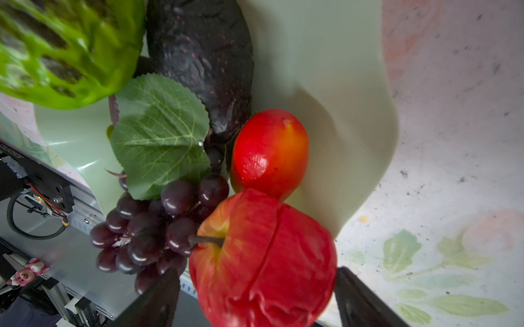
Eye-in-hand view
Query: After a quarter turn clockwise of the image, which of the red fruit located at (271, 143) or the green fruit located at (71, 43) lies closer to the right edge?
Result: the green fruit
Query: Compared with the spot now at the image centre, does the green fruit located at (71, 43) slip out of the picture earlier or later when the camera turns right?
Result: earlier
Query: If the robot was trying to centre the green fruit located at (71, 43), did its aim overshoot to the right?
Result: yes
